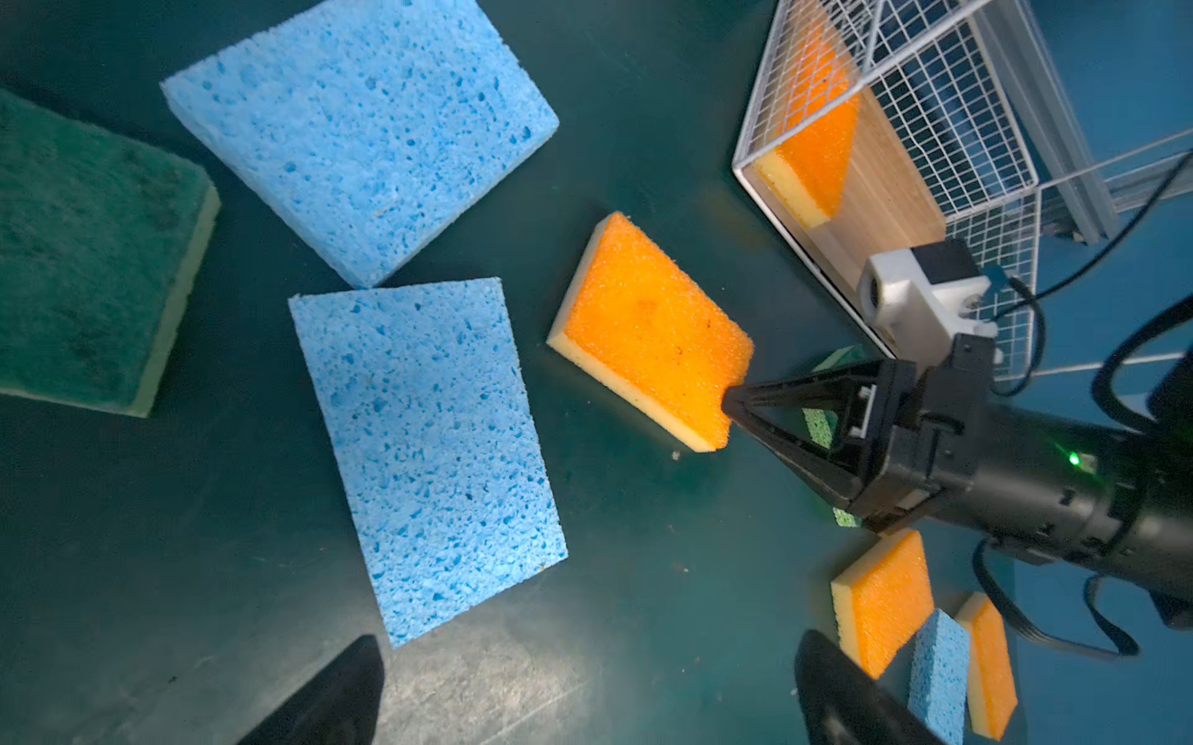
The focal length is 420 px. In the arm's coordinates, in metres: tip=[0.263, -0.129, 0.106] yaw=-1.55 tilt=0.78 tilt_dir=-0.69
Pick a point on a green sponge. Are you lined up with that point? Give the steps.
Green sponge: at (109, 208)
Spot straight below the gripper: (476, 546)
Gap right in the picture ≈ -0.107 m
Gap up in the picture ≈ 0.100 m
Picture right, in the arm's axes = (cos(yaw), sin(yaw)) = (cos(-1.55), sin(-1.55)) = (0.021, -1.000)
Picture up, in the arm's axes = (-sin(yaw), cos(yaw)) = (1.000, 0.021)
Move = gap right × picture right + gap up × picture up = -0.107 × (0.021, -1.000) + 0.100 × (1.000, 0.021) = (0.098, 0.109) m
Goal = tip + move = (0.263, -0.129) + (0.098, 0.109) = (0.361, -0.020) m
Distance to move = √(0.098² + 0.109²) = 0.147 m
Lined up (within 0.02 m)? 0.147 ≥ 0.02, so no
